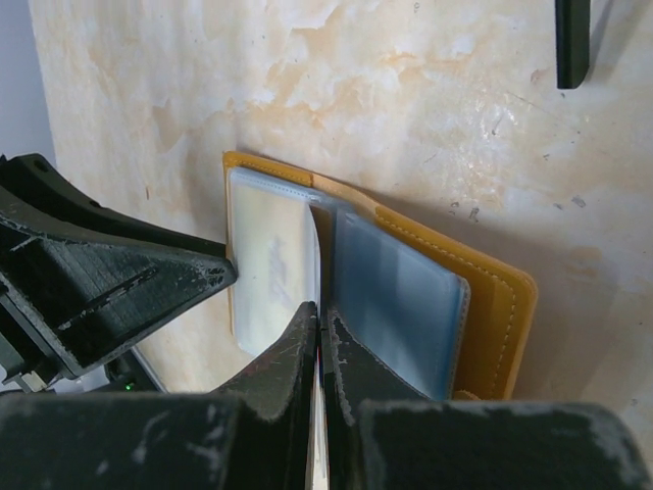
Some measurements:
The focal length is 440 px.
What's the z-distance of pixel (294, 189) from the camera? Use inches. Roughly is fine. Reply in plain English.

Pixel (294, 189) has a depth from the camera of 7 inches.

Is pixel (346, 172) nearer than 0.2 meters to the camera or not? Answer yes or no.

yes

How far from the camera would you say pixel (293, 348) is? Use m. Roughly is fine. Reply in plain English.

In camera coordinates, pixel (293, 348) has a depth of 0.10 meters.

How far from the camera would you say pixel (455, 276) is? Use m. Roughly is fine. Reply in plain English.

The depth of pixel (455, 276) is 0.12 meters.

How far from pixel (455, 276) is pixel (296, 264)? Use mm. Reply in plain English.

Pixel (296, 264) and pixel (455, 276) are 78 millimeters apart.

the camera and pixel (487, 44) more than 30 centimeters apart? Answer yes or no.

no

